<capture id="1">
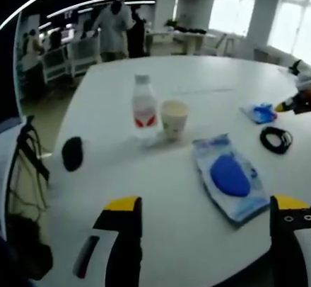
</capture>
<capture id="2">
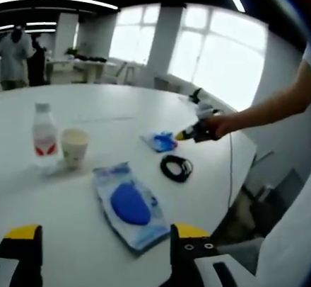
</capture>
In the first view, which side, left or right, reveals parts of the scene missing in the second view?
left

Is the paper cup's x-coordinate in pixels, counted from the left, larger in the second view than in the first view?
no

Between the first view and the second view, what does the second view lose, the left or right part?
left

